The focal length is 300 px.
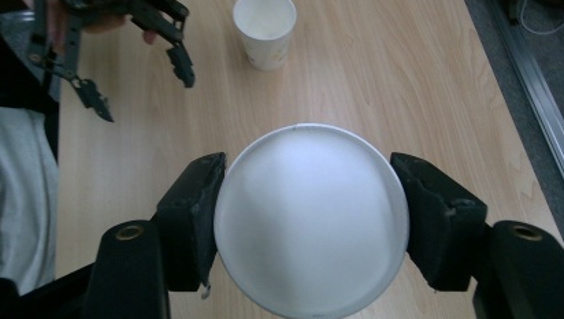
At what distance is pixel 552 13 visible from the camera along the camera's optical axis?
117.8 cm

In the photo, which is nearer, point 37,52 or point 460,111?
point 37,52

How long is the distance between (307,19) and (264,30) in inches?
3.63

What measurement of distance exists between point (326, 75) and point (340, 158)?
0.35 metres

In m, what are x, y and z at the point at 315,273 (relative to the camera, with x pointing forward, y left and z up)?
(0.079, -0.009, -0.030)

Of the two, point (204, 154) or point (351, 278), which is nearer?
point (351, 278)

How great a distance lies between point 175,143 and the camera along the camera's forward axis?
0.38 meters

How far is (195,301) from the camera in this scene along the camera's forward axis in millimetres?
334

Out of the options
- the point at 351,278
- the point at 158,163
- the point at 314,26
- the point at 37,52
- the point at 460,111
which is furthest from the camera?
the point at 314,26

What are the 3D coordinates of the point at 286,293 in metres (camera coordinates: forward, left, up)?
(0.078, -0.001, -0.035)

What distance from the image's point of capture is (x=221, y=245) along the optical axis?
81 millimetres

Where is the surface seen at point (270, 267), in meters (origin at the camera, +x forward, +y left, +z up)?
(0.080, 0.003, -0.029)

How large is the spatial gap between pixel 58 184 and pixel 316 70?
36.5 centimetres

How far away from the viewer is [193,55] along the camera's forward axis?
418 millimetres

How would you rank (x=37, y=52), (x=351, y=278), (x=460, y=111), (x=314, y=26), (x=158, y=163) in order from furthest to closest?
1. (x=314, y=26)
2. (x=460, y=111)
3. (x=158, y=163)
4. (x=37, y=52)
5. (x=351, y=278)

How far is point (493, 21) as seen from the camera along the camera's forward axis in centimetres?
120.5

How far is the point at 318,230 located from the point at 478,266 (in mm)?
39

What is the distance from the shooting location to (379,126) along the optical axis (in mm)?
393

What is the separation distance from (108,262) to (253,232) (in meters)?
0.04

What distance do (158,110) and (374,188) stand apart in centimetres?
37.4

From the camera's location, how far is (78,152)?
1.244 ft

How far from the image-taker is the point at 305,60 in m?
0.42
